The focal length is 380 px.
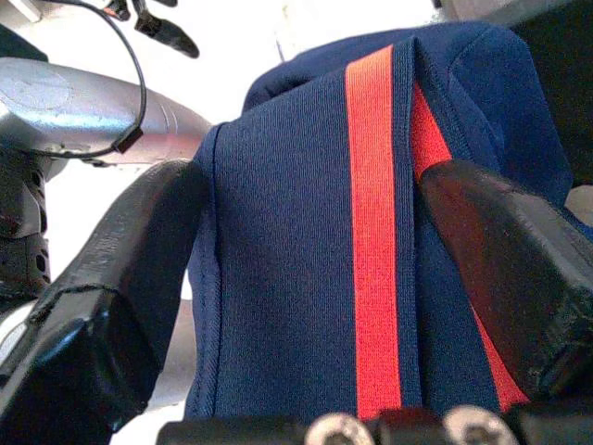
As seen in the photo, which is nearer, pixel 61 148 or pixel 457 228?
pixel 457 228

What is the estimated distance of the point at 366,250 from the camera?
0.097 meters

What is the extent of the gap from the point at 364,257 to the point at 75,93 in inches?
13.24

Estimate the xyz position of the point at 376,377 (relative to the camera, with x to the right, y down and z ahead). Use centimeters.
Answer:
(1.9, 3.8, 8.9)

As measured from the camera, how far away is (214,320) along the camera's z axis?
10.1 centimetres

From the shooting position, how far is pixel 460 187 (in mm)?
84

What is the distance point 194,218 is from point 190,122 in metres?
0.372

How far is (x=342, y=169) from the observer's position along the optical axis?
0.339 ft

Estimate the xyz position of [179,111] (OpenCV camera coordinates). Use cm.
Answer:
(-13.3, -12.0, 42.5)

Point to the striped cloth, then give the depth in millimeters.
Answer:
[371, 233], 98 millimeters

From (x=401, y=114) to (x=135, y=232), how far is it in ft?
0.233

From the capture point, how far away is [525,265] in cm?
6.4

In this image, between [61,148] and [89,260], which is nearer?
[89,260]

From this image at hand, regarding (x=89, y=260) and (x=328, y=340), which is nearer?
(x=89, y=260)

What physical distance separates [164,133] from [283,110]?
32.3 cm

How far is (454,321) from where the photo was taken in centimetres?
8.9

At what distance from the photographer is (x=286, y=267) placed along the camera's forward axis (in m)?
0.102

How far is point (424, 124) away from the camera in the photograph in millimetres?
101
